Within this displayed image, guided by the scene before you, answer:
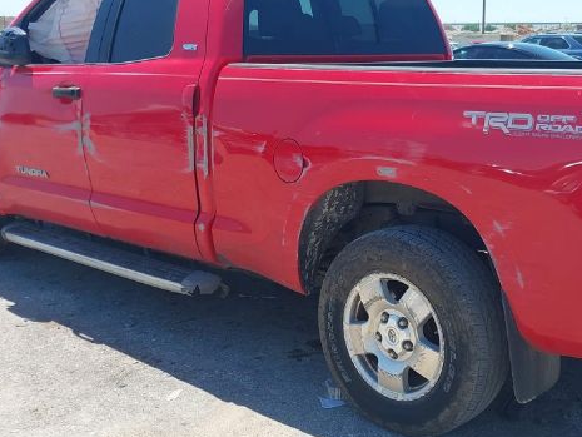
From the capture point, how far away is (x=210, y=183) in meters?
4.05

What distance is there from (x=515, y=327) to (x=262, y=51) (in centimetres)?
199

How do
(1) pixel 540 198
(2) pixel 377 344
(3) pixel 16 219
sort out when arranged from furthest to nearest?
(3) pixel 16 219 → (2) pixel 377 344 → (1) pixel 540 198

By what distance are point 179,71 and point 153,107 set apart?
240 mm

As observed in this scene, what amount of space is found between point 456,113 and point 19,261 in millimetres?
4308

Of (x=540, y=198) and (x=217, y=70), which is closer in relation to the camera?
(x=540, y=198)

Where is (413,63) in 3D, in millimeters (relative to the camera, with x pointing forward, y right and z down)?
(4551, 697, -884)

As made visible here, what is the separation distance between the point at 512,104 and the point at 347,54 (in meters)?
1.97

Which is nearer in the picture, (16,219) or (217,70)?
(217,70)

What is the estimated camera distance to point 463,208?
3019 mm

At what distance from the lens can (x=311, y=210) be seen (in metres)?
3.66

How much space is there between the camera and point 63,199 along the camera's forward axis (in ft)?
16.7

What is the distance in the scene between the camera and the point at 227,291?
14.9 ft

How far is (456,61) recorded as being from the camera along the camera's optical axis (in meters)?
4.87

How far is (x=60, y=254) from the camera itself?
5101 mm

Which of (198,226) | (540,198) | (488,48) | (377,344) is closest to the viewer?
(540,198)

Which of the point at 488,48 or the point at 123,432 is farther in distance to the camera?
the point at 488,48

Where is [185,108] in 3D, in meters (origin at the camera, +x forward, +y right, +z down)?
(4.04, -0.51, -0.54)

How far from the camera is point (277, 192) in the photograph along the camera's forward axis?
372cm

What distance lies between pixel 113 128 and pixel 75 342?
1.21 meters

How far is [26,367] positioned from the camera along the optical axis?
14.3ft

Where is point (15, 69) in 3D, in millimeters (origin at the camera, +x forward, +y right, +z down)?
(5341, -1732, -946)

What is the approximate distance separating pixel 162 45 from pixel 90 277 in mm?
2159
